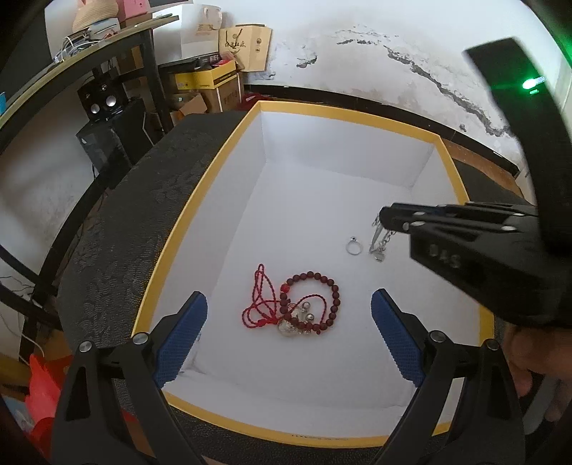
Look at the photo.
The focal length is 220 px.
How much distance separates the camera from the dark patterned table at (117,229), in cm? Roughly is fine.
26
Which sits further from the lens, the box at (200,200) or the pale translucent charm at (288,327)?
pale translucent charm
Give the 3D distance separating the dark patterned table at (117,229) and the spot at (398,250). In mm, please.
397
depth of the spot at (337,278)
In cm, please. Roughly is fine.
23
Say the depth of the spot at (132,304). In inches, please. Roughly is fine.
8
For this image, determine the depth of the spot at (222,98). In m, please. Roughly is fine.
1.06
